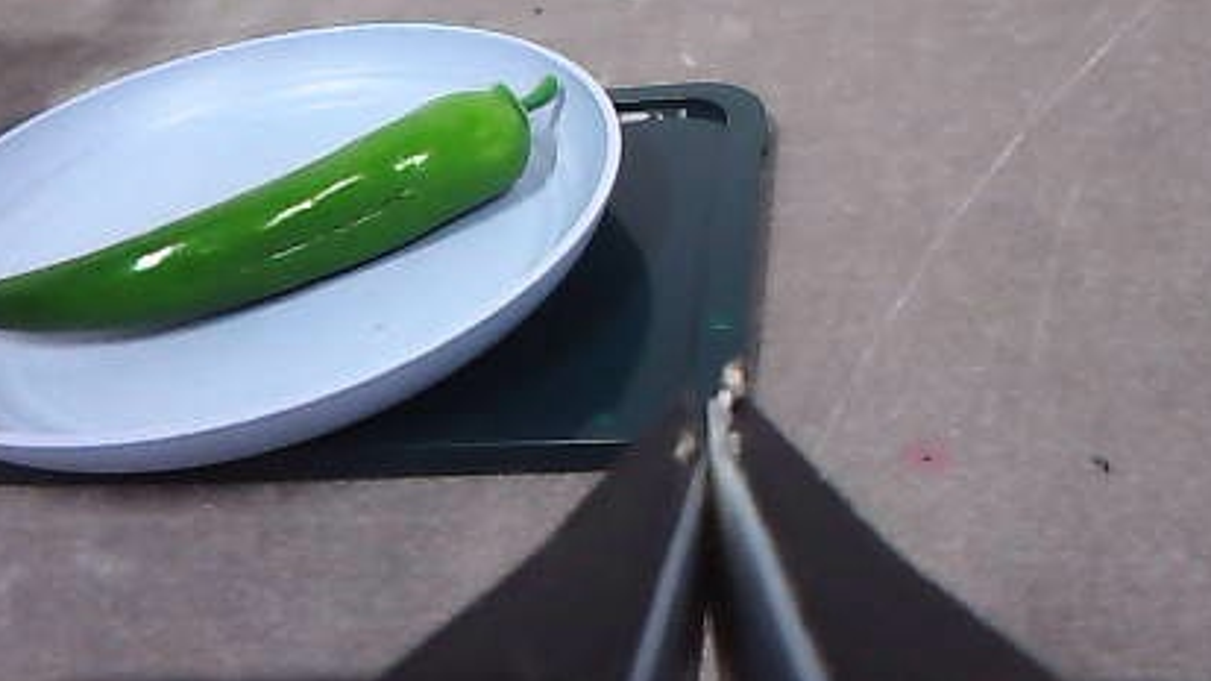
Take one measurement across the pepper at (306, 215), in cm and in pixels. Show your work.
Physical size ≈ 14.1 cm
Edge pixels: (12, 328), (530, 131)
Size in pixels = √((530 − 12)² + (328 − 131)²) = 554 px
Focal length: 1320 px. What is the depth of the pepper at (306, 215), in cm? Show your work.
Distance = focal length × physical size / size in pixels = 1320 × 14.1 / 554 = 33.6 cm
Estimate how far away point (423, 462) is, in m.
0.303
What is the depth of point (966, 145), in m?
0.391
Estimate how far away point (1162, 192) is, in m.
0.360
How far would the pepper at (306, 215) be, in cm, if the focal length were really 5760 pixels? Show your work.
Distance = focal length × physical size / size in pixels = 5760 × 14.1 / 554 = 146.6 cm
